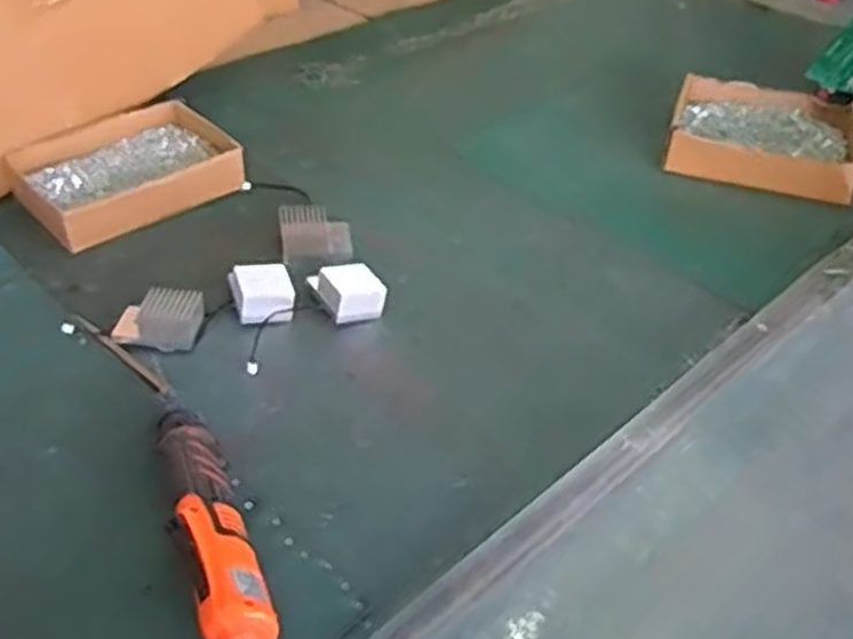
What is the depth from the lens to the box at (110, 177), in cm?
97.0
